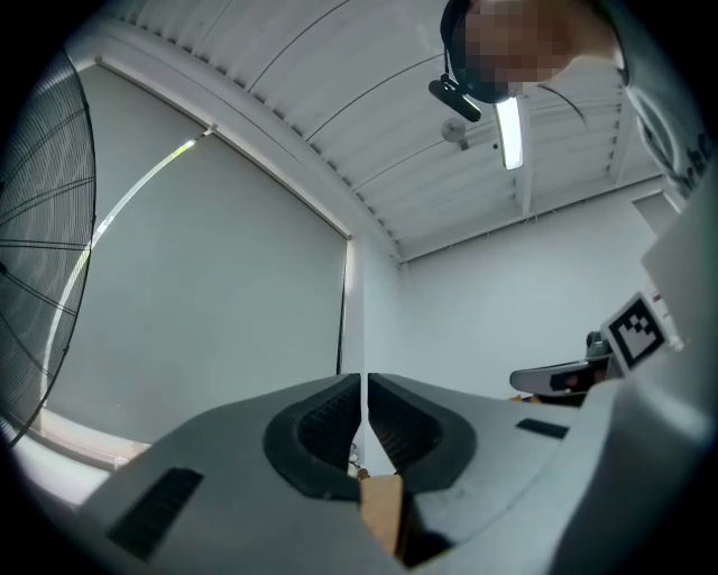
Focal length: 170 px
Question: what depth is the point at (343, 355) at
Give it in m. Use a full sentence.
Answer: The range from the camera to the point at (343, 355) is 1.41 m.

Question: The point at (375, 309) to the point at (343, 355), how far in m? Use a full sentence.
Answer: In the real scene, the point at (375, 309) and the point at (343, 355) are separated by 0.54 m, point to point.

Question: Estimate the camera's range to the point at (331, 372). Give it in m. Use a full sentence.
Answer: From the lens, the point at (331, 372) is about 1.30 m away.

Question: Range to the point at (467, 376) in m? Use a full sentence.
Answer: The photo places the point at (467, 376) at a depth of 1.65 m.

Question: Tell me the distance between the camera and the point at (435, 239). Give it in m. Use a full sentence.
Answer: Looking through the camera, the point at (435, 239) is about 2.45 m away.

Question: distance from camera to the point at (439, 352) in m? Use a full sentence.
Answer: Measured from the camera, the point at (439, 352) is 1.94 m away.

Question: Find the distance between the point at (375, 309) and the camera. Give it in m. Use a full sentence.
Answer: The distance between the lens and the point at (375, 309) is 1.67 m.

